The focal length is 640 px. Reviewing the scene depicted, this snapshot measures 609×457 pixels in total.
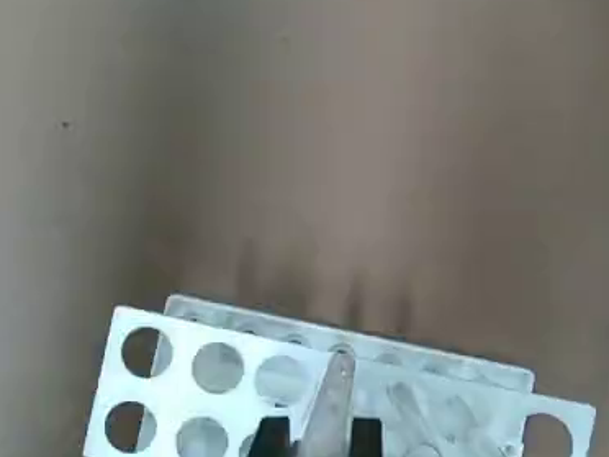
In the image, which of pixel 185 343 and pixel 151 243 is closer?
pixel 185 343

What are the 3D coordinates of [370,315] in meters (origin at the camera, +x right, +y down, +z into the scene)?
(0.040, 0.052, 0.379)

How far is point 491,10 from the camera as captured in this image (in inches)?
15.13

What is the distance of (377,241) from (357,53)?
0.115 metres

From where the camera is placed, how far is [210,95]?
39.0cm

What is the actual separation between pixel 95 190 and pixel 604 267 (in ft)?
1.022

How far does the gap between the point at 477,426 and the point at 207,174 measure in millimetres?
212

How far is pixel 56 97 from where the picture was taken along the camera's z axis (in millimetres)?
394

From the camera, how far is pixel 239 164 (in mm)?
387

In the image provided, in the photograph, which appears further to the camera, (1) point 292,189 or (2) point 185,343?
(1) point 292,189

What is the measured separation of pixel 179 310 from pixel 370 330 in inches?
4.46

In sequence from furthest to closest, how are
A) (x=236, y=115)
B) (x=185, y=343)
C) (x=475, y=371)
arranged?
(x=236, y=115), (x=475, y=371), (x=185, y=343)

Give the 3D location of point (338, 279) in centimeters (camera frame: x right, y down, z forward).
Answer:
(2.1, 3.1, 38.1)

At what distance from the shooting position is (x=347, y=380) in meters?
0.233

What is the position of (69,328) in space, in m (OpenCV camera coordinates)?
(-0.139, 0.060, 0.387)

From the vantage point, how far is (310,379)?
0.281 metres

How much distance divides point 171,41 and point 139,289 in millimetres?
150

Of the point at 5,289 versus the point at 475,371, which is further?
the point at 5,289

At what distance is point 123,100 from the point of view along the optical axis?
1.287 feet

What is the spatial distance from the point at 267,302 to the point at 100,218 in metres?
0.111

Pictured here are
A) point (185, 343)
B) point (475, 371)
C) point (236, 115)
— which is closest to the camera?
point (185, 343)

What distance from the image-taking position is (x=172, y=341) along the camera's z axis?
0.940 feet

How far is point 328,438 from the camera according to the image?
15.6cm
